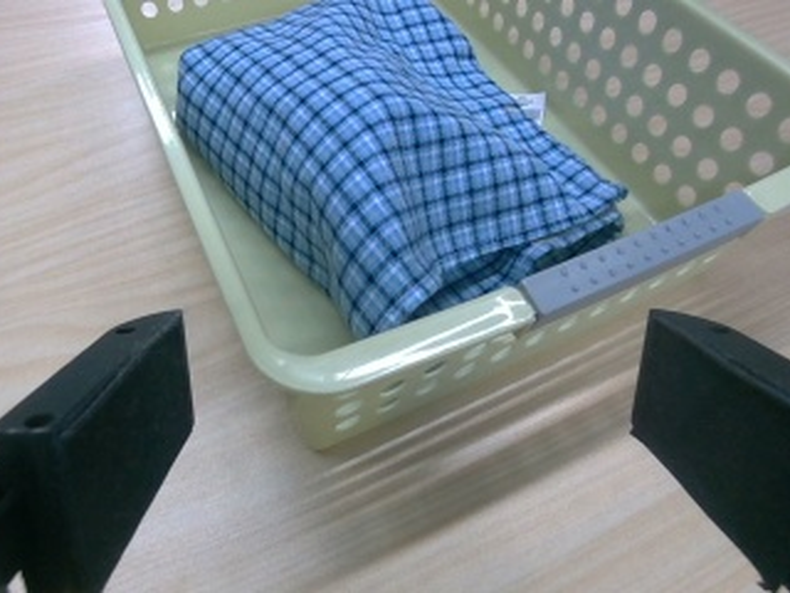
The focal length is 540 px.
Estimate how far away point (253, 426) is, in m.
0.196
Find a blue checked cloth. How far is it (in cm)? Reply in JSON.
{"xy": [415, 191], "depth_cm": 20.1}
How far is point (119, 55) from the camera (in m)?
0.315
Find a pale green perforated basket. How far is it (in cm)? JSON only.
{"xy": [694, 117], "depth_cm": 22.0}
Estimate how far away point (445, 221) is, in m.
0.211
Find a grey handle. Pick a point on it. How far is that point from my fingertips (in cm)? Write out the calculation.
Where the fingertips would meet: at (415, 332), depth ≈ 11.4 cm
Grey handle: at (630, 260), depth ≈ 13.7 cm
Forward = object depth - fingertip depth = 13.7 - 11.4 = 2.3 cm
Right of the fingertips ≈ 5.7 cm
Down from the fingertips ≈ -1.7 cm
Total distance = √(forward² + right² + down²) = √(2.3² + 5.7² + (-1.7)²) = 6.4 cm
